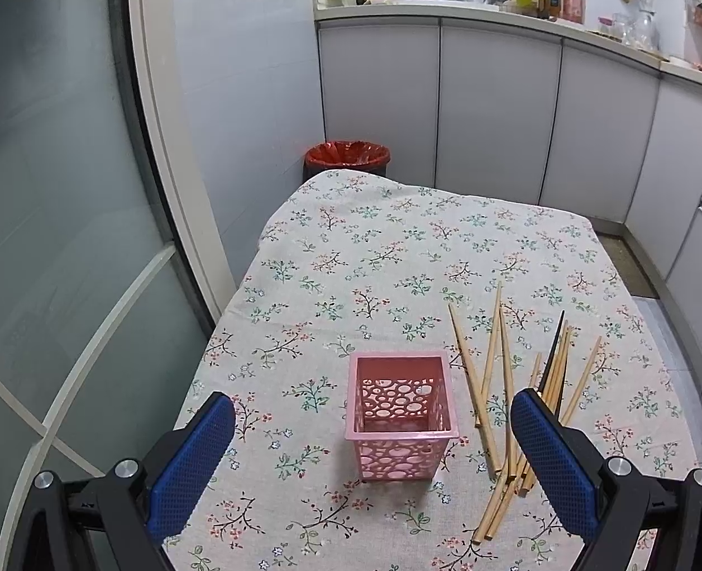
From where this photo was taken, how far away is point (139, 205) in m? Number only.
0.314
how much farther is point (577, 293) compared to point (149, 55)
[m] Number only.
0.193
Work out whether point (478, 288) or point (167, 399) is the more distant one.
point (478, 288)
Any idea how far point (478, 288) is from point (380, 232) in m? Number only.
0.200
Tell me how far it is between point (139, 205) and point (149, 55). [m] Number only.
0.164
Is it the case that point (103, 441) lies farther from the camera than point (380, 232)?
no
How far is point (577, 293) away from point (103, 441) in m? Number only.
0.636
